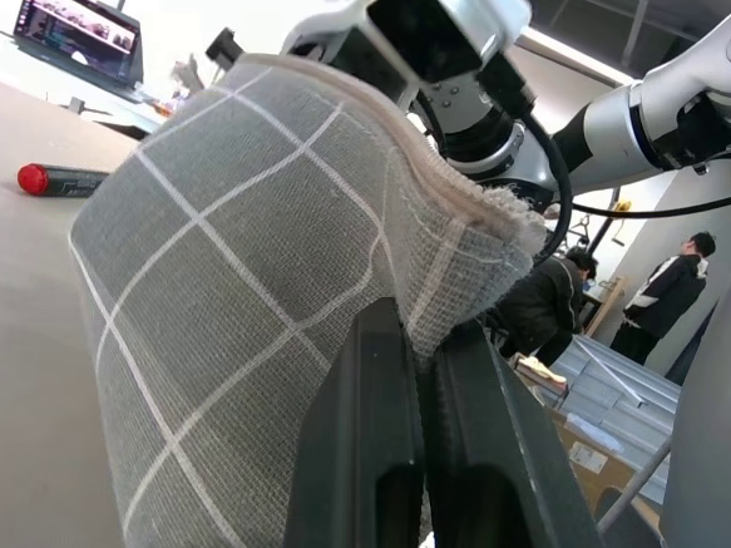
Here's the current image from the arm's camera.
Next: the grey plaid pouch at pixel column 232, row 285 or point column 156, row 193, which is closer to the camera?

the grey plaid pouch at pixel column 232, row 285

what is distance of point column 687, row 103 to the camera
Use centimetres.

30.5 centimetres

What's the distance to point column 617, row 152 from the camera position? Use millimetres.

340 millimetres

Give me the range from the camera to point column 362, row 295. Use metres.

0.103 metres

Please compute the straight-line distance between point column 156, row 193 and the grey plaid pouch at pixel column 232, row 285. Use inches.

2.0 inches

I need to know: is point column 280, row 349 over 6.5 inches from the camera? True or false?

false

